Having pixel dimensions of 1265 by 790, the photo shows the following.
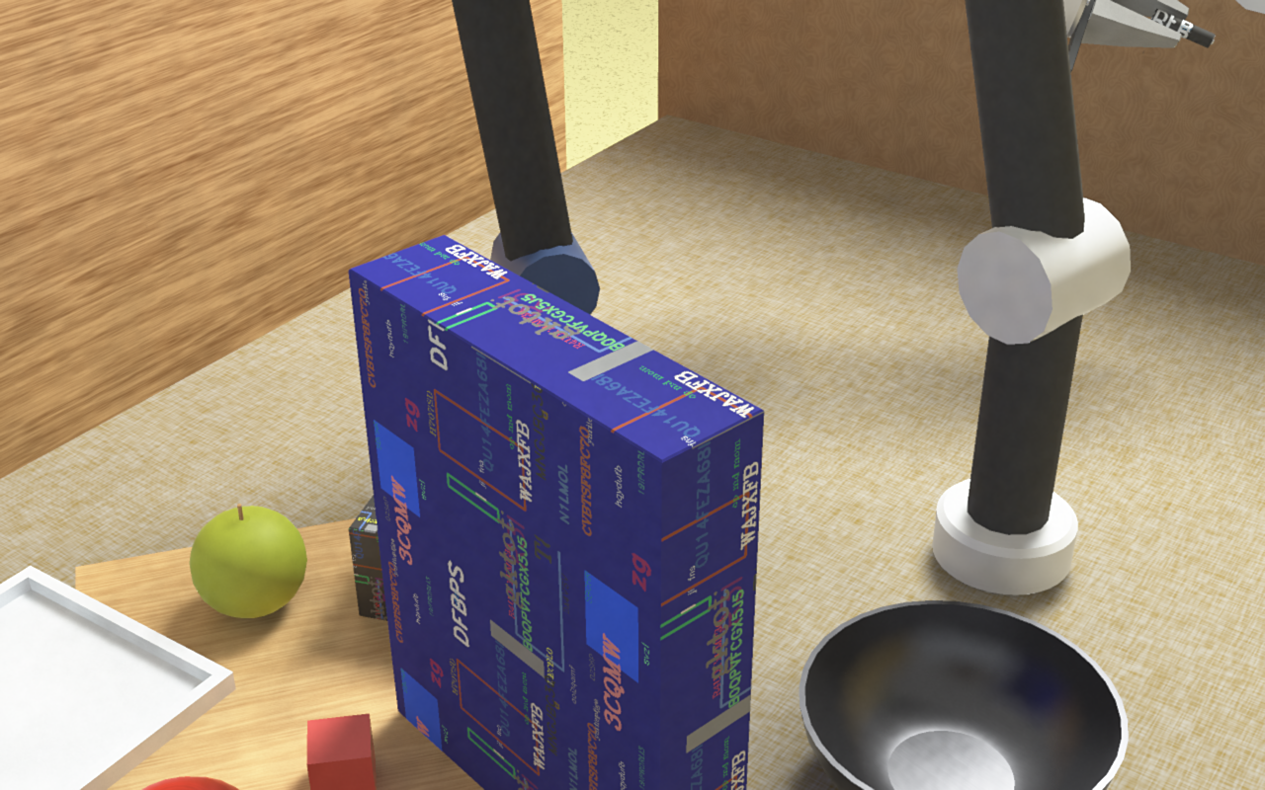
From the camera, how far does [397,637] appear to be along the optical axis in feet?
2.663

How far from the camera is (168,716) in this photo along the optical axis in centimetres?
82.8

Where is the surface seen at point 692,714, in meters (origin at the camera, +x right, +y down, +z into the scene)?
(0.025, 0.134, 0.654)

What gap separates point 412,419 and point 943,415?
507mm

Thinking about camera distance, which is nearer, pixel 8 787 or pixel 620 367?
pixel 620 367

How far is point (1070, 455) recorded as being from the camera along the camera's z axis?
3.472 ft

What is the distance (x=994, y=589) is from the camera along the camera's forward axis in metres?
0.926

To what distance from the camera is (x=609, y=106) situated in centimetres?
333.4

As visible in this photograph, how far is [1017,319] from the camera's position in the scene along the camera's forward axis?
84.0 centimetres

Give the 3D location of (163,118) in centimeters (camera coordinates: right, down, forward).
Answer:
(-37.6, -22.2, 124.9)

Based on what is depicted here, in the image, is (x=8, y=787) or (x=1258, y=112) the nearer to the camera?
(x=8, y=787)

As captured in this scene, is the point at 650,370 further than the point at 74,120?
No

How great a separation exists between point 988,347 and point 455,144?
80.8cm

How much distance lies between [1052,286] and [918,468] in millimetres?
256

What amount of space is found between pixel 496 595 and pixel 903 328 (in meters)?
0.588

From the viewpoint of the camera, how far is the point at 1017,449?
0.893 meters

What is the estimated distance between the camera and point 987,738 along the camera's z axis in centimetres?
82.3
